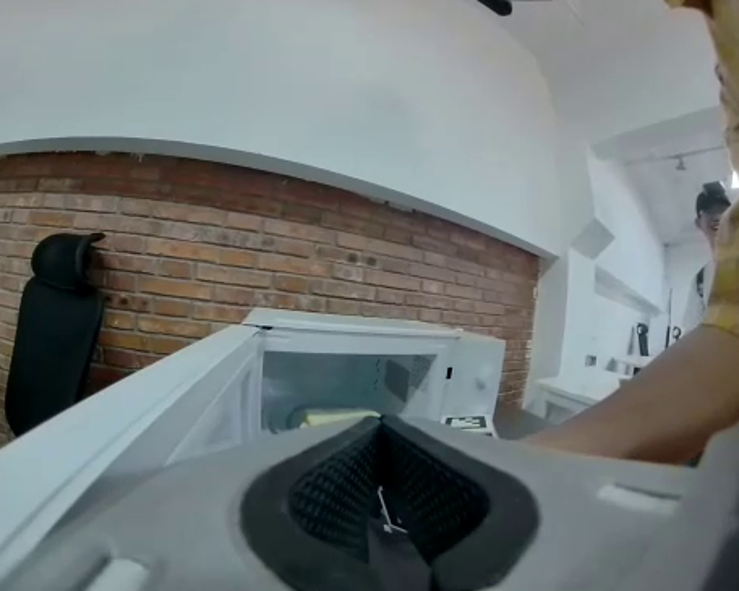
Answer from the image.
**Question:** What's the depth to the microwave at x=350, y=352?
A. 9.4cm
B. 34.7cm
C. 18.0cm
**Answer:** B. 34.7cm

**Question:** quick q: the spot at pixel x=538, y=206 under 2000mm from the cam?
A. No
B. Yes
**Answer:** B. Yes

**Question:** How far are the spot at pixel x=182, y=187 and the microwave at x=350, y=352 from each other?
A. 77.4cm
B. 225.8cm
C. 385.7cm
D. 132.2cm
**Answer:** A. 77.4cm

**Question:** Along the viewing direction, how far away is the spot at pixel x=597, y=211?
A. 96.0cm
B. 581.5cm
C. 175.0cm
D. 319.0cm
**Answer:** A. 96.0cm

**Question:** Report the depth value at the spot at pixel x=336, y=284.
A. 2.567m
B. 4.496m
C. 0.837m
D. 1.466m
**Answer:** C. 0.837m

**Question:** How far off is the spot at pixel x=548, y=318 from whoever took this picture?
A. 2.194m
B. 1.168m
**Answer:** B. 1.168m

